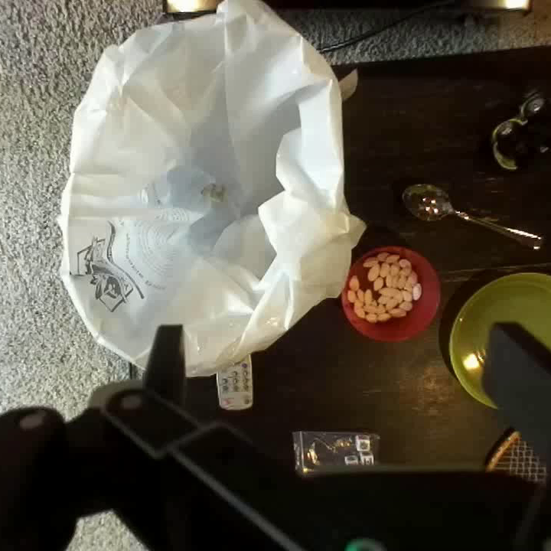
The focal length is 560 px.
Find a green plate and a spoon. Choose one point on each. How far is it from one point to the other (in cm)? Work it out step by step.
Green plate: at (529, 299), depth ≈ 72.3 cm
Spoon: at (427, 200), depth ≈ 69.3 cm
Offset across the image ≈ 18.8 cm
Depth offset = 72.3 − 69.3 = 3.0 cm
Distance = √(offset across the image² + depth offset²) = √(18.8² + 3.0²) = 19.0 cm
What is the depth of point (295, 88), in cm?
41.5
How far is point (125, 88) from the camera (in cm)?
45.2
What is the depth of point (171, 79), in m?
0.462
